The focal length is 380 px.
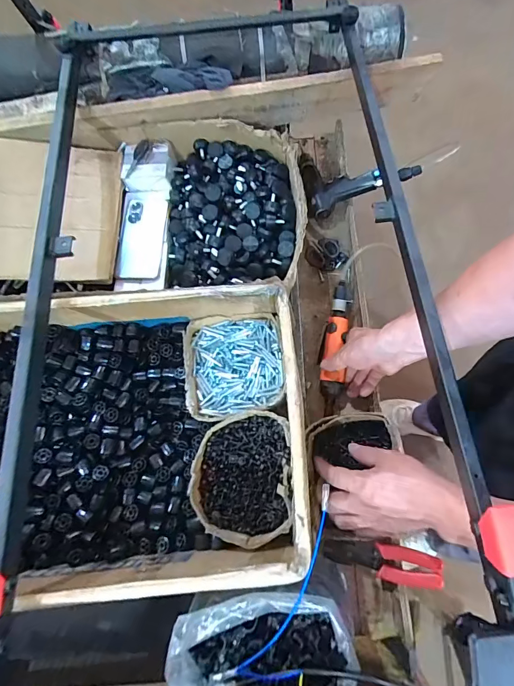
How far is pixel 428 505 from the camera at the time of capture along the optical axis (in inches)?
17.39

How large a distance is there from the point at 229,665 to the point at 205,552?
5.76 inches

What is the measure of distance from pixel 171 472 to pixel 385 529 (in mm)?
305

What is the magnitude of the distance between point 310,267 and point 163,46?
1.613 ft

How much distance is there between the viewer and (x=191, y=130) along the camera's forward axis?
681 mm

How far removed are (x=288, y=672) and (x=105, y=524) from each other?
29.8 centimetres

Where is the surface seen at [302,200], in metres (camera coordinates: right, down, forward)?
(0.075, -0.233, 0.588)

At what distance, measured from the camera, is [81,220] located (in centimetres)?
64.8

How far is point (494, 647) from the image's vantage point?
0.330 m

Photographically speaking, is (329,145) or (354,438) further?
(329,145)

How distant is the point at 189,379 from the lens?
584mm

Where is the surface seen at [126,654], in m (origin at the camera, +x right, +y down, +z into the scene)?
(-0.186, 0.447, 0.611)

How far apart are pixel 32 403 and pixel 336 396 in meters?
0.441

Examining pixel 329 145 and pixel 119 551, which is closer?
pixel 119 551

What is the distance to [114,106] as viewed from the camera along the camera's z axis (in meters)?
0.653

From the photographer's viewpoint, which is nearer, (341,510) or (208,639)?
(208,639)

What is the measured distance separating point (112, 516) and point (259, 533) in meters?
0.209

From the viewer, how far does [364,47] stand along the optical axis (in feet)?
2.187

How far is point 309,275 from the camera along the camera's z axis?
75.0 centimetres

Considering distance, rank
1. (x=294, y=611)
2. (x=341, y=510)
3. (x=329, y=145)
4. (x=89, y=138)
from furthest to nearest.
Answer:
1. (x=329, y=145)
2. (x=89, y=138)
3. (x=341, y=510)
4. (x=294, y=611)

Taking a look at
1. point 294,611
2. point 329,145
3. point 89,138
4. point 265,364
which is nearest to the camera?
point 294,611

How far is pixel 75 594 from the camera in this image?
425 millimetres

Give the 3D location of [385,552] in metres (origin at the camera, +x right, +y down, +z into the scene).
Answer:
(0.191, 0.302, 0.570)
